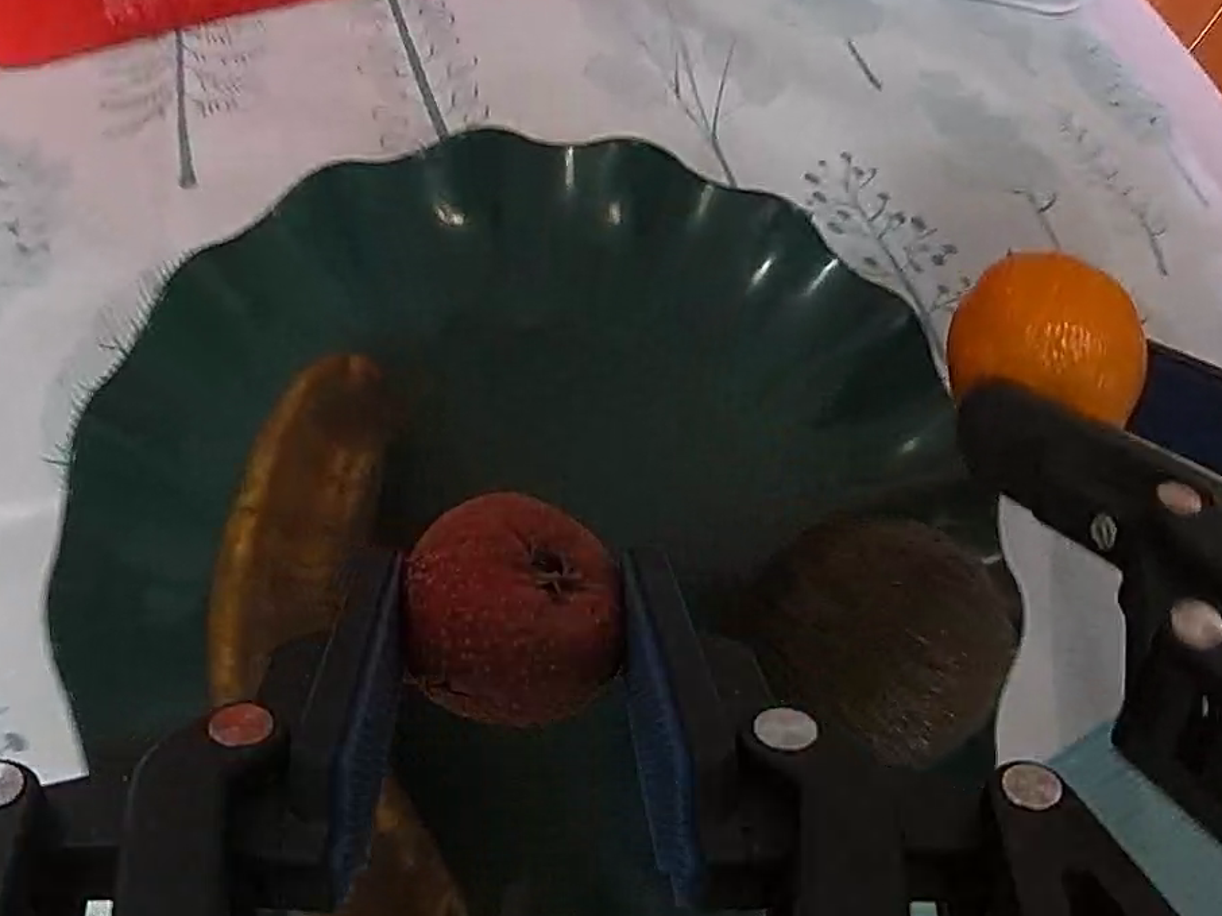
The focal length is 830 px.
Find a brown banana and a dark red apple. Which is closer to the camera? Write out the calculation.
Brown banana: pixel (312, 480), depth ≈ 17.3 cm
Dark red apple: pixel (514, 619), depth ≈ 10.1 cm
Depths: 10.1 < 17.3
Closer: dark red apple
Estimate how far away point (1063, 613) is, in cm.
20.7
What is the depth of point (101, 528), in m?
0.172
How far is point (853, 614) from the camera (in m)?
0.148
